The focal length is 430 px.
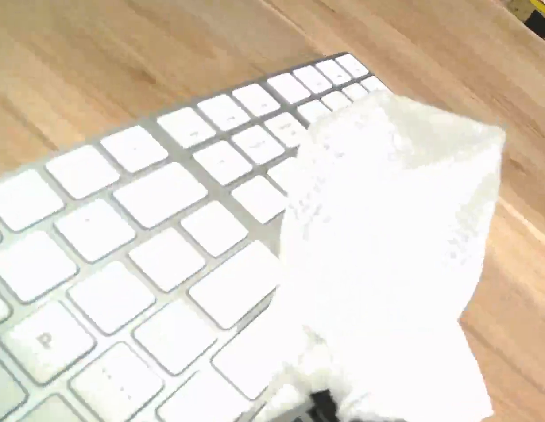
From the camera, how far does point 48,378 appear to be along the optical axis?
3.73 inches

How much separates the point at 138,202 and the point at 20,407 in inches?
2.54

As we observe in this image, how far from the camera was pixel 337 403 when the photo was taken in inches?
4.24

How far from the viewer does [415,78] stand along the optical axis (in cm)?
28.7

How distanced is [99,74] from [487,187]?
0.494 feet

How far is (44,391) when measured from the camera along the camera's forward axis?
0.093m

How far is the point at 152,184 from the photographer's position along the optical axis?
14.0 centimetres

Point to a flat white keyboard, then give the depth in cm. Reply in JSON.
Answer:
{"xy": [56, 315], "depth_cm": 10.4}

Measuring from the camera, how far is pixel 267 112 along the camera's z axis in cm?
18.4

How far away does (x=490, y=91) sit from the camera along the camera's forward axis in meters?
0.332

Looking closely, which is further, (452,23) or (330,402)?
(452,23)

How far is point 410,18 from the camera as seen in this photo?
36.3 centimetres

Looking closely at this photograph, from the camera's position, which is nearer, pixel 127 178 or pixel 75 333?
pixel 75 333

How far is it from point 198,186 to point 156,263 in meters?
0.033

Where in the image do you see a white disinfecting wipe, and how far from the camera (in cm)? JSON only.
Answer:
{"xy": [387, 243], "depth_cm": 12.5}

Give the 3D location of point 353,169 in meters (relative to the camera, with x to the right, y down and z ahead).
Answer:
(0.024, -0.014, 0.133)

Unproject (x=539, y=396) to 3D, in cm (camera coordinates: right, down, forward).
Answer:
(10.5, 7.2, 14.6)

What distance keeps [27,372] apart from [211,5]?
0.703 ft

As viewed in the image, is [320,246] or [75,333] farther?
[320,246]
